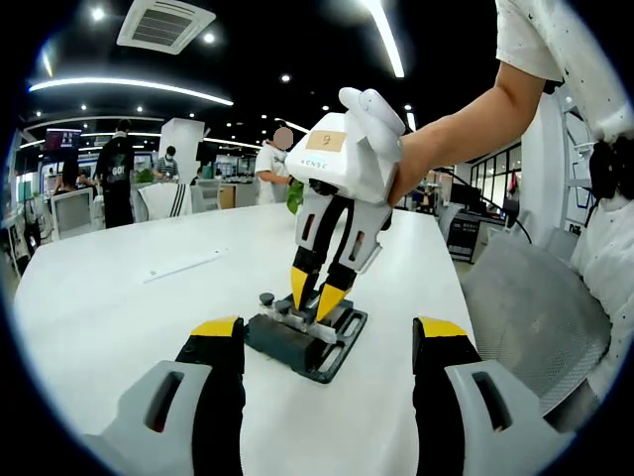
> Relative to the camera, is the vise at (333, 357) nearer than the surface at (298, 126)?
yes
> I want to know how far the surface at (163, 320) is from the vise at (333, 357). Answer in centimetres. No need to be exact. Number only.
25
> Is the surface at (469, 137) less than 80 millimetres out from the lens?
no
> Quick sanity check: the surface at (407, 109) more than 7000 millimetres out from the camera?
no
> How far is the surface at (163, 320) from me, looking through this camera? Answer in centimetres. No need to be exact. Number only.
23
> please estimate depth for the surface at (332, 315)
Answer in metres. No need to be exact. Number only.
0.28
